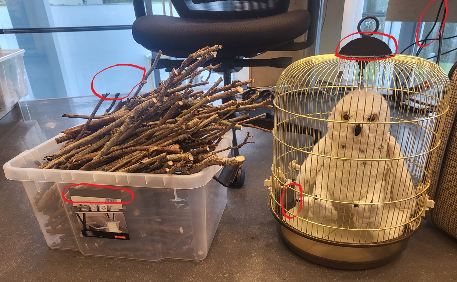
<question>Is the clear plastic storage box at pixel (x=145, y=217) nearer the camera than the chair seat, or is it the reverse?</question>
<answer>The clear plastic storage box</answer>
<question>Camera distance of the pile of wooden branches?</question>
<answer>~824 mm</answer>
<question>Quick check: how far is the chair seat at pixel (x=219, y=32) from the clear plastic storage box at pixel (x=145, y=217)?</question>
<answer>~485 mm</answer>
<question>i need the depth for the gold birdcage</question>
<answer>~793 mm</answer>
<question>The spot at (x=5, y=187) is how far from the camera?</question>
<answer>~1132 mm</answer>
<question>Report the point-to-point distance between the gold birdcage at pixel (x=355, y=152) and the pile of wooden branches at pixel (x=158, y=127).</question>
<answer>~400 mm</answer>
